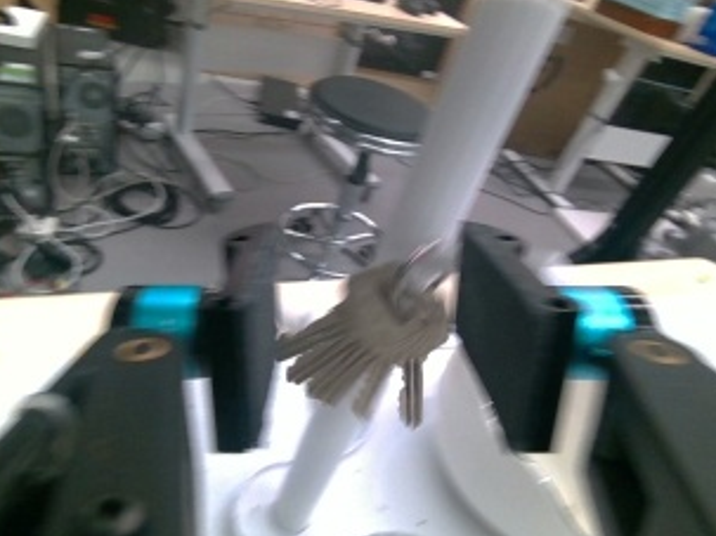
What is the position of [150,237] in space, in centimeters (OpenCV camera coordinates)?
(-56.2, -8.3, 134.6)

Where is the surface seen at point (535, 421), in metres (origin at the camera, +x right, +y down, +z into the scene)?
(0.029, 0.025, 0.086)

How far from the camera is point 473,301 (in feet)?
0.341

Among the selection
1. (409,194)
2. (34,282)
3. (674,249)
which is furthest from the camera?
(674,249)

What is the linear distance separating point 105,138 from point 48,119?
0.222 metres

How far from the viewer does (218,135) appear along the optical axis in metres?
1.891

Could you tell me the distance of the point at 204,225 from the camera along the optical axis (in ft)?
4.790

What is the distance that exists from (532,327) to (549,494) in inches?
7.21

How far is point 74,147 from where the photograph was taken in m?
1.375

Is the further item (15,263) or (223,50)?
(223,50)

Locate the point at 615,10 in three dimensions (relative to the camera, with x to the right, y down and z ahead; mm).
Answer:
(974, -980, 1994)

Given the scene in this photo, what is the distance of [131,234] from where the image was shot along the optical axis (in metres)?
1.331

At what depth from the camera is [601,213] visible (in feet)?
7.843

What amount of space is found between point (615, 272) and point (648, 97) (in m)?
1.953

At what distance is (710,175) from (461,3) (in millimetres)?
2056

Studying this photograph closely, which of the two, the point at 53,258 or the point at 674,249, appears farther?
the point at 674,249

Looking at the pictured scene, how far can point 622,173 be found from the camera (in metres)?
2.803

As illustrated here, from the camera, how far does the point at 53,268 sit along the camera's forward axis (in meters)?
1.150

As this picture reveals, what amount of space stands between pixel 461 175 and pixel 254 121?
6.779 ft

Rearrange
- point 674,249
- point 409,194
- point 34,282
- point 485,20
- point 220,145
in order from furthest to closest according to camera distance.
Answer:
point 674,249
point 220,145
point 34,282
point 409,194
point 485,20

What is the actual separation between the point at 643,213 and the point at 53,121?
1.542 m

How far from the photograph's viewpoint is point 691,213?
264.3 centimetres

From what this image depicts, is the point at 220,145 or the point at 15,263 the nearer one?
the point at 15,263
